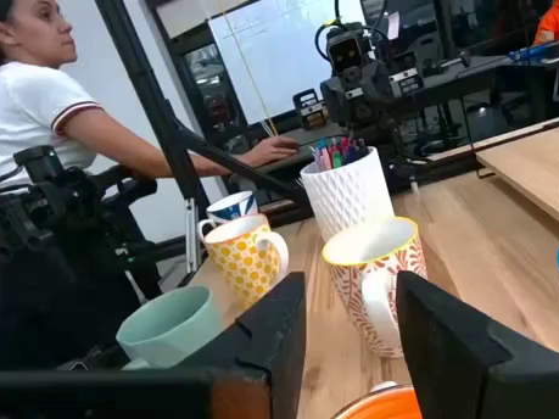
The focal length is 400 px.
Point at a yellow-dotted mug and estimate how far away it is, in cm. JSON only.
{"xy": [246, 249], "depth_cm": 47.1}
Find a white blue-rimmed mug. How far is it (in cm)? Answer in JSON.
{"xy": [235, 206], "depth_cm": 62.1}
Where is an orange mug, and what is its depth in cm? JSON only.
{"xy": [385, 414], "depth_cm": 18.3}
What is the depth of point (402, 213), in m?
0.65
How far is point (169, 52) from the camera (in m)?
3.39
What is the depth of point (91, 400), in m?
0.04
